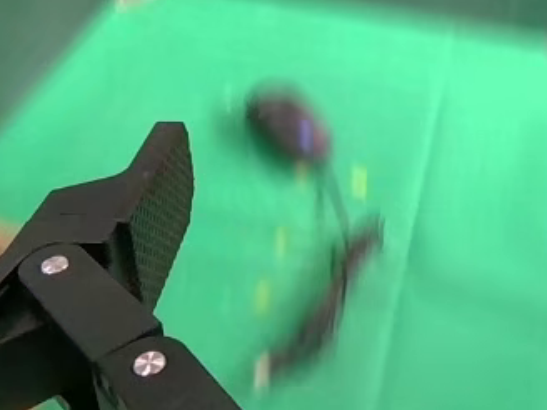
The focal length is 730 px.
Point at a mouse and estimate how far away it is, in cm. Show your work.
Location: (284, 119)
Edge pixels: (270, 146), (309, 107)
Span in the image = √((309 − 270)² + (146 − 107)²) = 55 px
Actual span ≈ 5.4 cm
Depth = focal length × actual span / span in the image = 730 × 5.4 / 55 = 71.7 cm
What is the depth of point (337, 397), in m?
0.534
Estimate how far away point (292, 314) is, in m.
0.586
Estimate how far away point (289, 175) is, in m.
0.699
